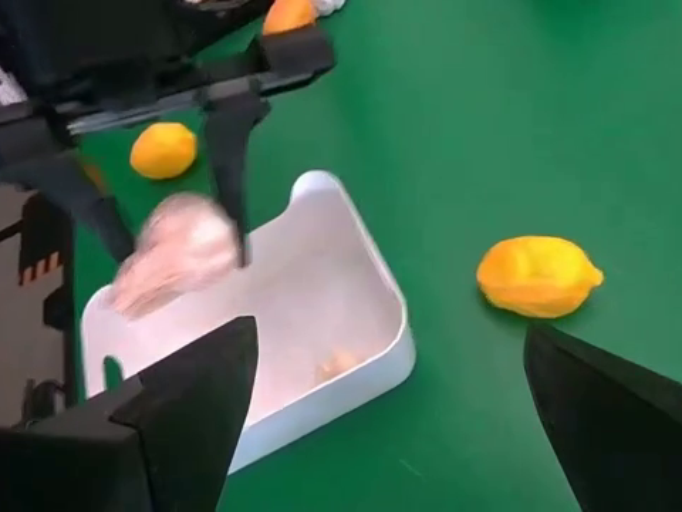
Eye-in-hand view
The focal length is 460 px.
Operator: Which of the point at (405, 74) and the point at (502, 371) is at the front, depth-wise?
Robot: The point at (502, 371).
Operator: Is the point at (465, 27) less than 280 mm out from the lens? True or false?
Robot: False.
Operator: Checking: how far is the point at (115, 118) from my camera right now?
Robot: Approx. 202 mm.
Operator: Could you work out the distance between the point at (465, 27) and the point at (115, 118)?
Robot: Approx. 358 mm.
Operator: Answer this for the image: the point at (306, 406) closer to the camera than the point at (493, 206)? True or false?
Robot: True.
